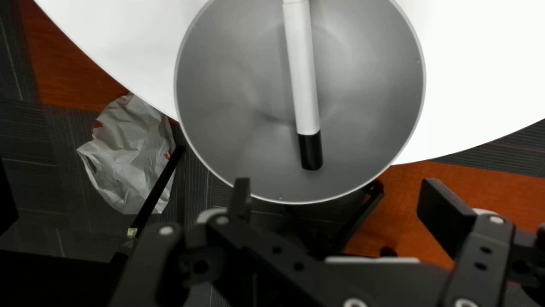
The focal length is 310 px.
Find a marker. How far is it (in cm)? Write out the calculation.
Pixel: (303, 80)
Endpoints: (291, 86), (316, 83)
Size in pixels = √((316 − 291)² + (86 − 83)²) = 25 px
Actual size ≈ 1.9 cm
Depth = focal length × actual size ÷ size in pixels = 310 × 1.9 ÷ 25 = 23.6 cm
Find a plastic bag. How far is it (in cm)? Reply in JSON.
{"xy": [131, 158], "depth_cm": 92.4}
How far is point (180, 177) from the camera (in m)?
1.270
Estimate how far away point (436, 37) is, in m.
0.260
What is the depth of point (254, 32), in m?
0.251
